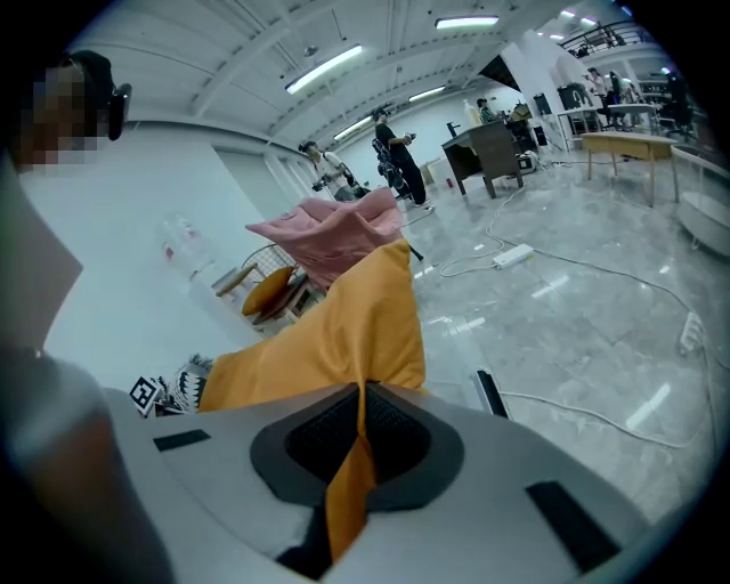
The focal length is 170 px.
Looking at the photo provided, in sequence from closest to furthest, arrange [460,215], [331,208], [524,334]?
[524,334]
[331,208]
[460,215]

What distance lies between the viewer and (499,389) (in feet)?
1.296

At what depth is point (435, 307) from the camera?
2.678ft

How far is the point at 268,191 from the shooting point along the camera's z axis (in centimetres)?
245.1

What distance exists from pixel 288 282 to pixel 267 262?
35.26 inches

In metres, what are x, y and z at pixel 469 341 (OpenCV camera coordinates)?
(0.377, 0.161, 0.575)

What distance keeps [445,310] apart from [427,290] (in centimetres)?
21.7

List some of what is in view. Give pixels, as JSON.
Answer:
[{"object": "pillow", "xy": [330, 331]}]

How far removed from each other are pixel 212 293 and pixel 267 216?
192.4 centimetres

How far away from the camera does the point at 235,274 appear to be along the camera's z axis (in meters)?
0.994

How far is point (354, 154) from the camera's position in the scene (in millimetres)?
4342

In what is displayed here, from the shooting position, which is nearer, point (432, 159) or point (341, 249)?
point (341, 249)

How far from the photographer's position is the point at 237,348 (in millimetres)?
1071

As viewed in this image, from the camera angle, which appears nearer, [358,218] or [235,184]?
[358,218]

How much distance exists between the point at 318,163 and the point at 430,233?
1777mm

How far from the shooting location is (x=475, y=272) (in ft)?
2.753

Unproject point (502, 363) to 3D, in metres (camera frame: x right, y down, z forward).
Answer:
(0.427, 0.206, 0.445)

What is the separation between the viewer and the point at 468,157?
1.696 meters
